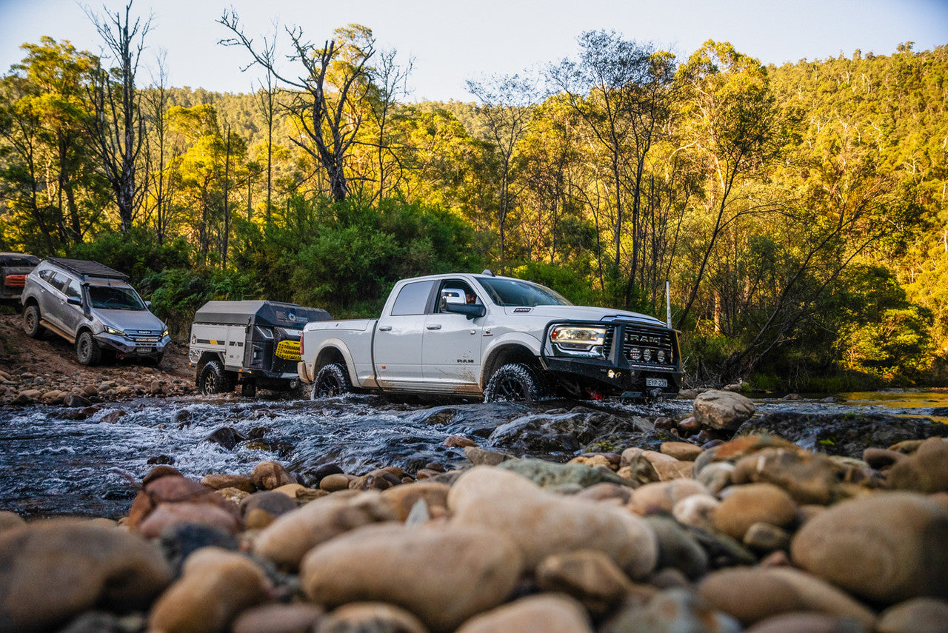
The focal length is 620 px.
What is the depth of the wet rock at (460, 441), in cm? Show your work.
Endpoints: (443, 443), (476, 444)
Actual size: about 31.9 cm
Apparent size = sqrt((476 - 443)^2 + (444 - 443)^2) = 33 px
Depth = focal length * actual size / apparent size = 620 * 31.9 / 33 = 599.3 cm
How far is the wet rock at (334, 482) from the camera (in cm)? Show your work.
Endpoints: (319, 485), (350, 479)
Actual size: about 24.1 cm
Apparent size = sqrt((350 - 319)^2 + (485 - 479)^2) = 32 px
Depth = focal length * actual size / apparent size = 620 * 24.1 / 32 = 466.9 cm
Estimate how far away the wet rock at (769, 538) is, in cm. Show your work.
Endpoints: (745, 532), (788, 545)
Actual size: about 15.5 cm
Apparent size = sqrt((788 - 745)^2 + (545 - 532)^2) = 45 px
Depth = focal length * actual size / apparent size = 620 * 15.5 / 45 = 213.6 cm
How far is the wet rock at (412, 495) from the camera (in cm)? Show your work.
Endpoints: (390, 505), (449, 486)
Actual size: about 28.6 cm
Apparent size = sqrt((449 - 390)^2 + (505 - 486)^2) = 62 px
Depth = focal length * actual size / apparent size = 620 * 28.6 / 62 = 286.0 cm
